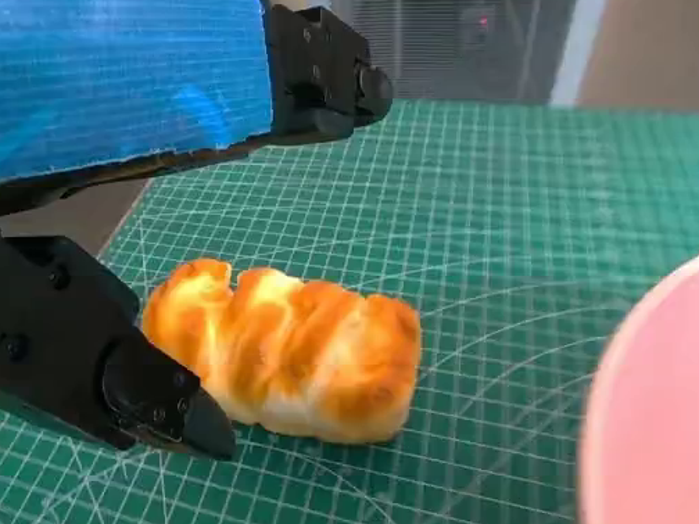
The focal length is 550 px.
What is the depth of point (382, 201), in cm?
30.9
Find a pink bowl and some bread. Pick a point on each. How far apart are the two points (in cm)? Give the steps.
Pink bowl: pixel (651, 442), depth ≈ 13.2 cm
Bread: pixel (308, 359), depth ≈ 19.3 cm
Offset across the image ≈ 8.1 cm
Depth offset = 19.3 - 13.2 = 6.1 cm
Total distance = √(offset across the image² + depth offset²) = √(8.1² + 6.1²) = 10.1 cm
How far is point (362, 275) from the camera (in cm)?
27.3
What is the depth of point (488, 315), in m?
0.246
